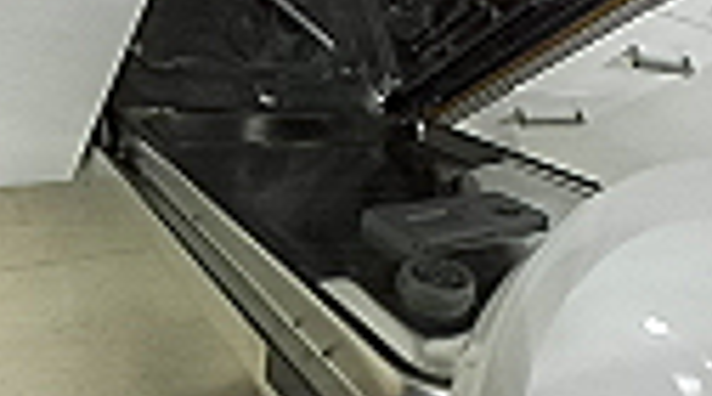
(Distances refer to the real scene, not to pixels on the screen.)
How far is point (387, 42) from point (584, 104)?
440 mm

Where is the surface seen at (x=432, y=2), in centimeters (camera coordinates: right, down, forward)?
(14.3, -36.4, 97.1)

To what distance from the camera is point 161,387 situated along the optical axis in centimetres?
83.9

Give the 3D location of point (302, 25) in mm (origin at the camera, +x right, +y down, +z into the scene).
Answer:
(-101, -325, 986)

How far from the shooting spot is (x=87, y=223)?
860 millimetres

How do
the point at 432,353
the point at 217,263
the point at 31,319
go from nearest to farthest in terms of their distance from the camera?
the point at 432,353
the point at 217,263
the point at 31,319

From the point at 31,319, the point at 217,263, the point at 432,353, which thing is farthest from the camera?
the point at 31,319

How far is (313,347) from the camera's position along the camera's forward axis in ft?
1.108

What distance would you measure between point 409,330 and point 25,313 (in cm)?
71.4

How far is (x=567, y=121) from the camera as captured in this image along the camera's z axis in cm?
109.7

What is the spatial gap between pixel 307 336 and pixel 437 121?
2.256 ft

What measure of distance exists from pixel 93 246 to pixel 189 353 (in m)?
0.240

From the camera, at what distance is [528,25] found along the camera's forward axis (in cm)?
82.5

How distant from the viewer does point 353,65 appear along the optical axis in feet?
3.440

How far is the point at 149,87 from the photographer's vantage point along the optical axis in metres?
0.785

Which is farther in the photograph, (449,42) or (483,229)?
(449,42)

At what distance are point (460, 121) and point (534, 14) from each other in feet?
0.758

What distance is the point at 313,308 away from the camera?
0.336 metres

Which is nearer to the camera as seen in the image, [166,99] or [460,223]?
[460,223]

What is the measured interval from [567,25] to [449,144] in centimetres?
26.0

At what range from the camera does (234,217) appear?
42.9cm

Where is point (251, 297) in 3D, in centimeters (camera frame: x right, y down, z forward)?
(-7.9, 7.5, 38.7)

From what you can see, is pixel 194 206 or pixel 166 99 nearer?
pixel 194 206
